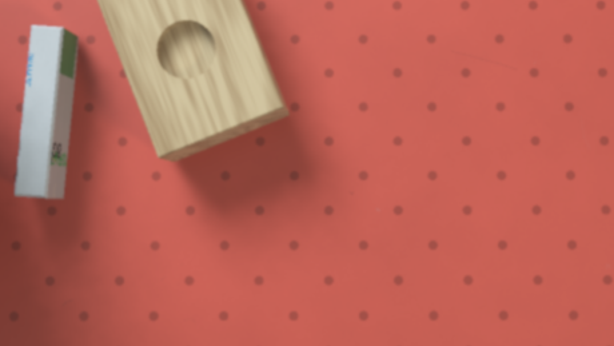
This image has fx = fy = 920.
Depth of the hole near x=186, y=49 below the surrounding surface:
0.5 centimetres
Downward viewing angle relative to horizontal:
85 degrees
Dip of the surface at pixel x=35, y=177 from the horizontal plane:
0 degrees
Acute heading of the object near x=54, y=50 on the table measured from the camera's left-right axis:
86 degrees
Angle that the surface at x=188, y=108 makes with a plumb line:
90 degrees
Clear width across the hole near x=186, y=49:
2.0 centimetres
